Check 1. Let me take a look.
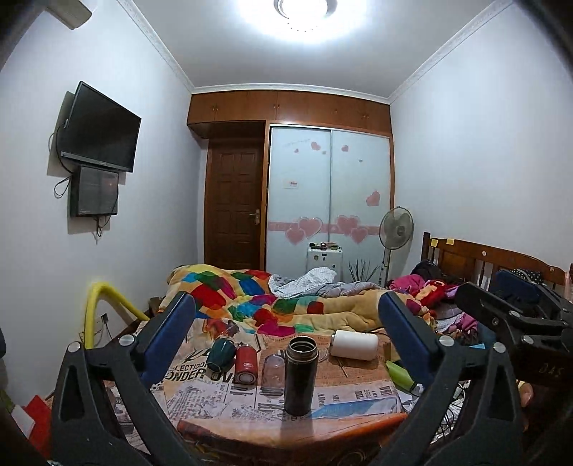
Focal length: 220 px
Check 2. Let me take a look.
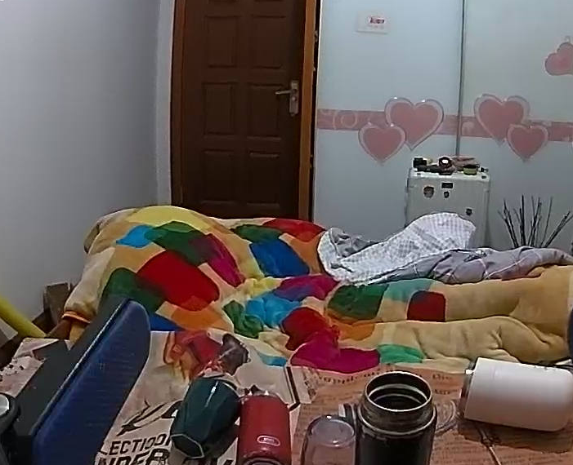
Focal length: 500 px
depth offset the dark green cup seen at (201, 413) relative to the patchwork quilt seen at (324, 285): -2 feet.
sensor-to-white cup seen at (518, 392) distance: 2 feet.
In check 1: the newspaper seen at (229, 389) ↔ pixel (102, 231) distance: 4 feet.
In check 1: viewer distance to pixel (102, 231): 4 feet.
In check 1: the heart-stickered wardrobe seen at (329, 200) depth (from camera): 8 feet.
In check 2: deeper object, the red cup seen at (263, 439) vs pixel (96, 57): Pixel (96, 57).
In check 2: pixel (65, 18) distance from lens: 6 feet.
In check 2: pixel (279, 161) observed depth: 10 feet.
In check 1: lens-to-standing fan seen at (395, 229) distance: 6 feet.
